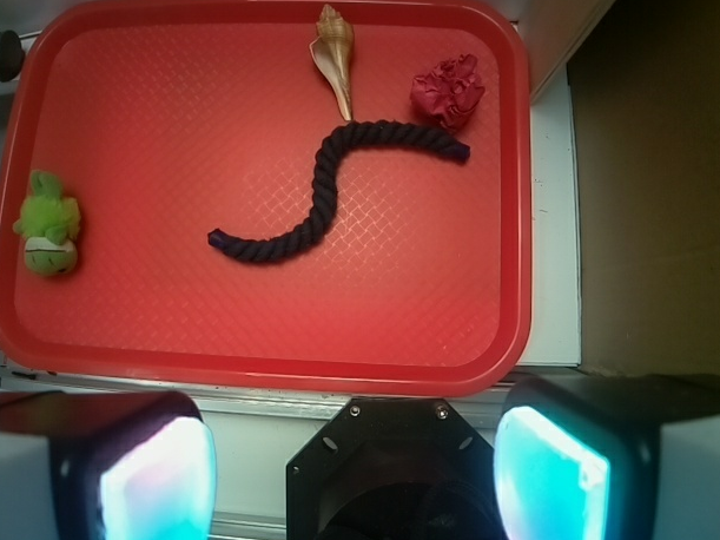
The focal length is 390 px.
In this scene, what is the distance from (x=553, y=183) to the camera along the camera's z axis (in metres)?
0.32

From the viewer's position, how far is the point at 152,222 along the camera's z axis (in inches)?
11.74

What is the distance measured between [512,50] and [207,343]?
334mm

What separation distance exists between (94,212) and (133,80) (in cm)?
11.7

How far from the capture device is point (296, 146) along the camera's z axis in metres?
0.31

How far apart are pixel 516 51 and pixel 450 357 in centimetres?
24.9

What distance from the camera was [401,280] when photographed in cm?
30.2

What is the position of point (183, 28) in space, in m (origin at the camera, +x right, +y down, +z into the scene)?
(-0.152, -0.208, 0.317)

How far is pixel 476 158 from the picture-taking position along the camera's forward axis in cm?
31.4

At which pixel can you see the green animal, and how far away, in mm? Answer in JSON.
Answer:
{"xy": [47, 224], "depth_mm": 272}

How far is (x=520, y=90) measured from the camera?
0.31 metres

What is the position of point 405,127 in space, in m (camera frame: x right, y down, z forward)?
(0.036, -0.111, 0.304)

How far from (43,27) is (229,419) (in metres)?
0.39

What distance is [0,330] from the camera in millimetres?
273

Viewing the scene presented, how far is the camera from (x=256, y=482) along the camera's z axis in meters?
0.29
